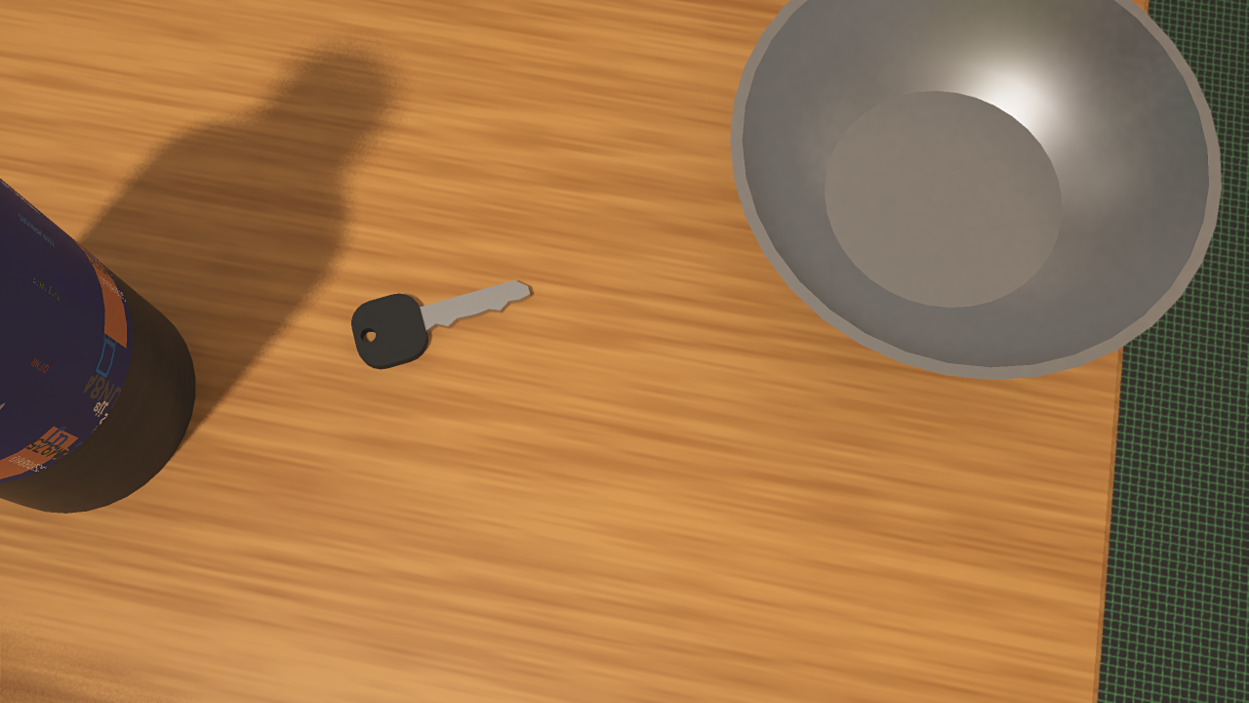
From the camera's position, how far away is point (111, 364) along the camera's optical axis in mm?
252

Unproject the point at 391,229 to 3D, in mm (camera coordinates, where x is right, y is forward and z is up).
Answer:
(-64, 314, 33)

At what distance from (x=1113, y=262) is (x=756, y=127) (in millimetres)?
98

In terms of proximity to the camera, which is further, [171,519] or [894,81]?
[894,81]

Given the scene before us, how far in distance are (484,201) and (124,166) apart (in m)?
0.101

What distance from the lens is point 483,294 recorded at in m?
0.305

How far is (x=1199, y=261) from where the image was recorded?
10.76 inches

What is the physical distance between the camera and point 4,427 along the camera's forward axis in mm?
229

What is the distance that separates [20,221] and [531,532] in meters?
0.135

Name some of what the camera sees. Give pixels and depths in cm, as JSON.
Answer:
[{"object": "key", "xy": [415, 322], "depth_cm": 30.2}]

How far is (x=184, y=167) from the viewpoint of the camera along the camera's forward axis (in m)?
0.320

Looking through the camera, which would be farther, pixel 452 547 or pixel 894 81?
pixel 894 81

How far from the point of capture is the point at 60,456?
253 mm

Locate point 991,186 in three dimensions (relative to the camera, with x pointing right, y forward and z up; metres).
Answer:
(0.100, 0.312, 0.045)

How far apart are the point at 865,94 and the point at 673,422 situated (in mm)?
106

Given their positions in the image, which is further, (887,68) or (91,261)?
(887,68)

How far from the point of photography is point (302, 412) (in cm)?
29.9

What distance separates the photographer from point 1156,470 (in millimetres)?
1151
